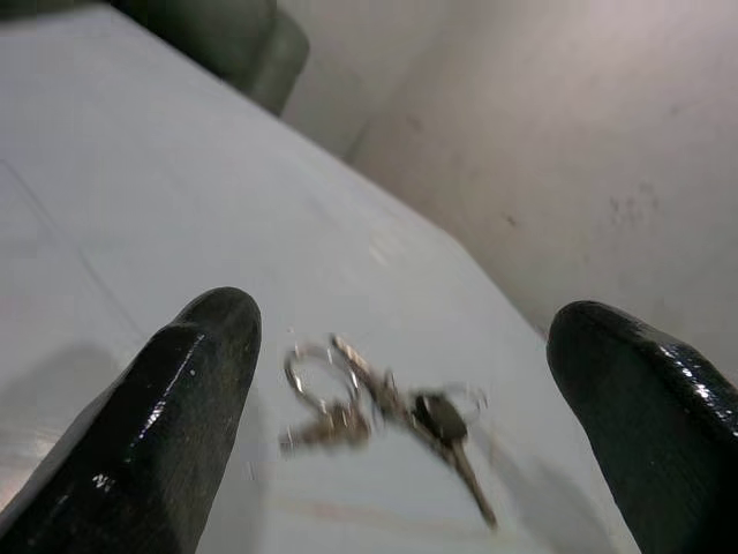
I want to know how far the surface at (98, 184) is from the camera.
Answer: 0.248 metres
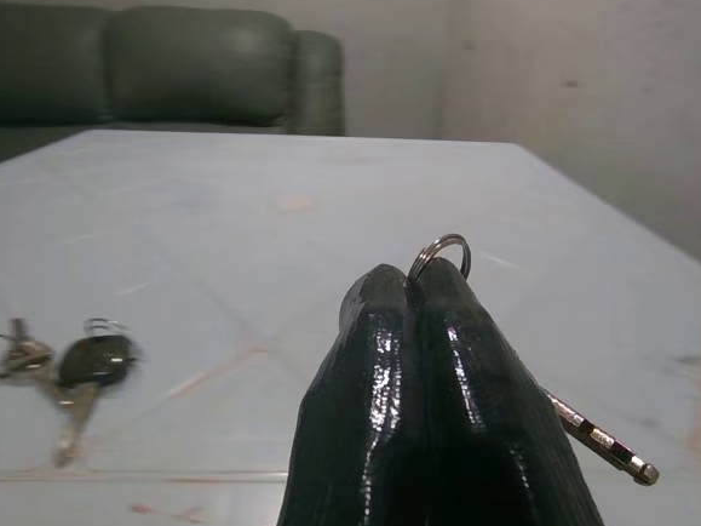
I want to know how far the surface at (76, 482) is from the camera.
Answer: 0.211 metres
